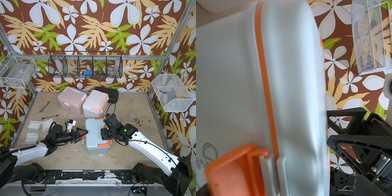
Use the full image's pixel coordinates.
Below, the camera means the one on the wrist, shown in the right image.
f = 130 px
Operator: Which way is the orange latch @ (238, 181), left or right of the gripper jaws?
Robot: left
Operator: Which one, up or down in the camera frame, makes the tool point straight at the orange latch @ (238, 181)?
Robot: up
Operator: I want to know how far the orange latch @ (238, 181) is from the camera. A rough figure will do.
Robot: 8 centimetres
